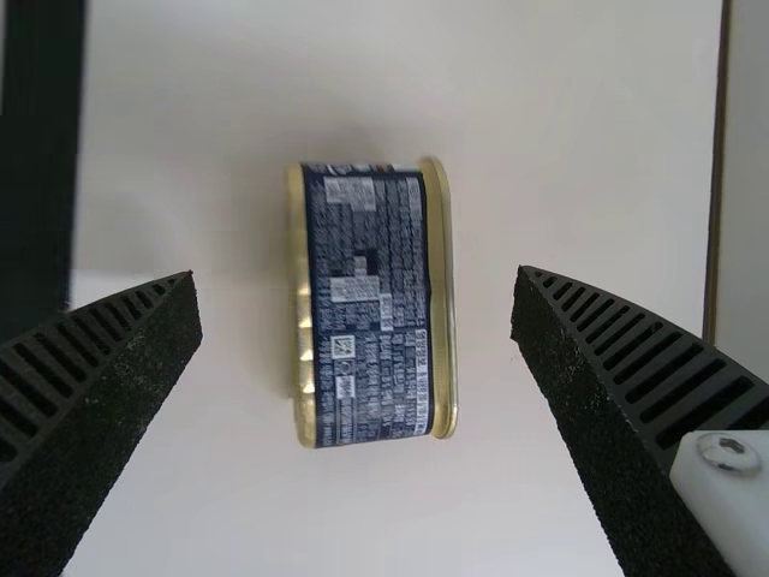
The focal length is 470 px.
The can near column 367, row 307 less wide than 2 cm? No
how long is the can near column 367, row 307 8.4 cm
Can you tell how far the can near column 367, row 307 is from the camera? 14.0 cm
